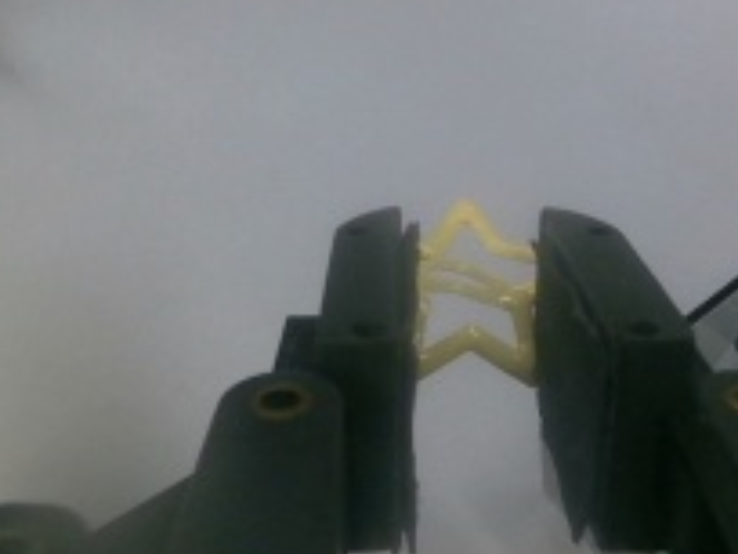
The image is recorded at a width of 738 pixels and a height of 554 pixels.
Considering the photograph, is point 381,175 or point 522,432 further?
point 381,175

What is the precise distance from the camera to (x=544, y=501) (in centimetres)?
18.5

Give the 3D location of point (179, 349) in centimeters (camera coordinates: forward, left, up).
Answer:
(22.6, 5.3, -2.0)

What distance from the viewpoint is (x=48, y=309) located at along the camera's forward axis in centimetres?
24.2

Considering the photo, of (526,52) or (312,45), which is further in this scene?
(312,45)

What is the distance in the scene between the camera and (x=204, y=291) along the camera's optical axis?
0.23 metres

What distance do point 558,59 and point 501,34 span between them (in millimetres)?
25

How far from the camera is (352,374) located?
0.250ft

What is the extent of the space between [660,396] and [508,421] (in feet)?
0.42

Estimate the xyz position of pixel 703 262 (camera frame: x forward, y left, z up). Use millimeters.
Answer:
(210, -91, 4)

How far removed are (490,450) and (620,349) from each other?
0.13m

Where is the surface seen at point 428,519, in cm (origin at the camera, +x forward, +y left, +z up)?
(18.8, -1.4, -5.7)

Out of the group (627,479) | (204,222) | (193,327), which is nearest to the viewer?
(627,479)

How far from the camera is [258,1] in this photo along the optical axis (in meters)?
0.31

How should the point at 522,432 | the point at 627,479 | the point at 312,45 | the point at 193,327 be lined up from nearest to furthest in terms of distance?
1. the point at 627,479
2. the point at 522,432
3. the point at 193,327
4. the point at 312,45

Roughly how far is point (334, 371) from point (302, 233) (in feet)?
0.55

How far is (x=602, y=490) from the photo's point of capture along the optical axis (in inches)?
3.00

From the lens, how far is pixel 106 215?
259 millimetres

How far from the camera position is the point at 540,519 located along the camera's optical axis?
7.18 inches

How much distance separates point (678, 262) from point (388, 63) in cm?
12.4

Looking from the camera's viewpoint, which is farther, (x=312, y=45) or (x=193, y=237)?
(x=312, y=45)

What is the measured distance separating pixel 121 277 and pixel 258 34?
11.2 cm

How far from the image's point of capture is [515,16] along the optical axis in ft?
0.91
